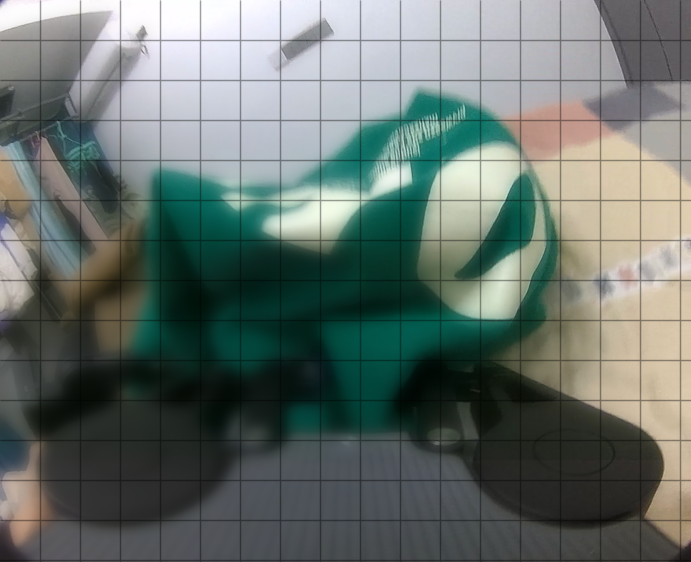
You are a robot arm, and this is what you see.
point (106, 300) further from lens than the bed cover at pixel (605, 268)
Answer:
yes
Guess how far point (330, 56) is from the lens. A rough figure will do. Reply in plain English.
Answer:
Close to 4 ft.
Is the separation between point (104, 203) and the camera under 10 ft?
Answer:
yes
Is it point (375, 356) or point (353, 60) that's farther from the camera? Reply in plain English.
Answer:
It would be point (353, 60).
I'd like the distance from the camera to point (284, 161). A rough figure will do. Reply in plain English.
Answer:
Approximately 5 ft.
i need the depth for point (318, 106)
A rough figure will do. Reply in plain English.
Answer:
Somewhere near 5 ft.
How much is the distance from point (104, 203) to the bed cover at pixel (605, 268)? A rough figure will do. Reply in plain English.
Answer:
The distance is about 7 ft.
